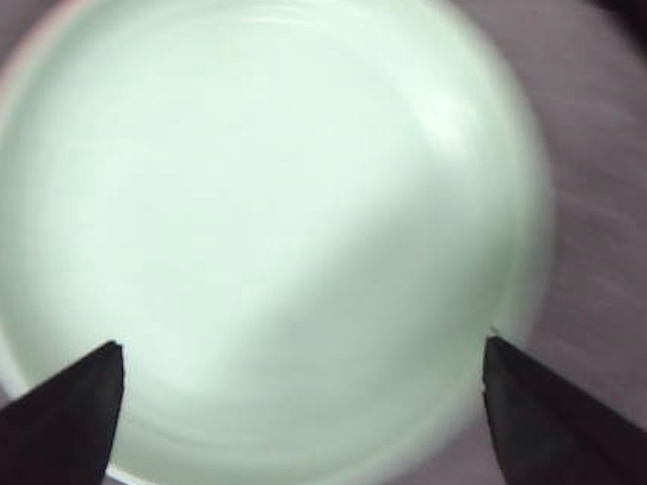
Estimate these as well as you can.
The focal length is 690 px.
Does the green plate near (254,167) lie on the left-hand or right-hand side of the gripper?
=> left
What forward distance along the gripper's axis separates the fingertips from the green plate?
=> 160 millimeters
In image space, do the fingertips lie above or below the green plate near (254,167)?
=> below
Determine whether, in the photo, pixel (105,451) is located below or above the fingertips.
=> below
